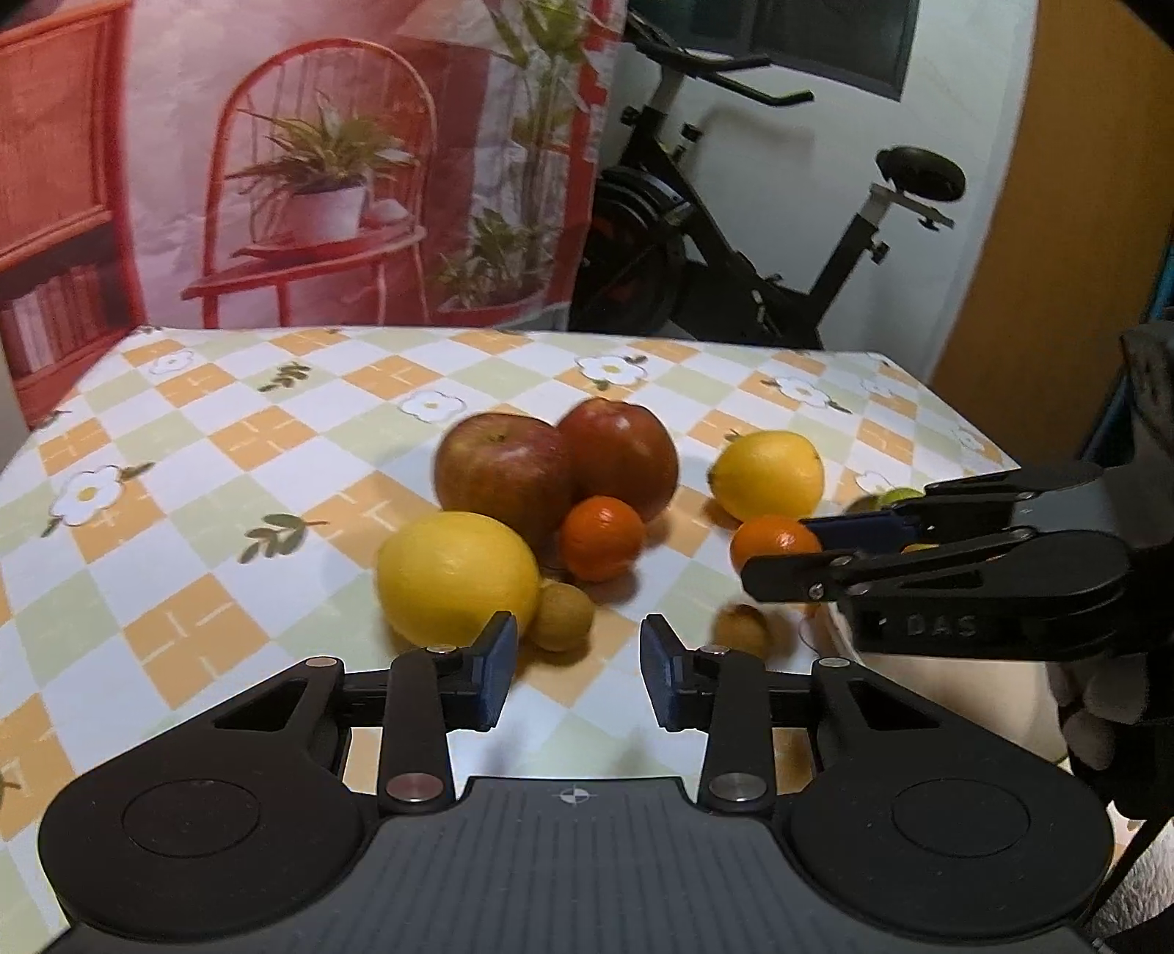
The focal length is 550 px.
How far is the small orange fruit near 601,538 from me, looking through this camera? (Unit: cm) 23.4 cm
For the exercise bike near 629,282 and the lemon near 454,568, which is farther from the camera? The exercise bike
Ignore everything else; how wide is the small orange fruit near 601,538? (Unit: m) 0.038 m
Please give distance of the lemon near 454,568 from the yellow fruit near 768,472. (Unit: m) 0.171 m
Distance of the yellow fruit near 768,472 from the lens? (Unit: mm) 272 mm
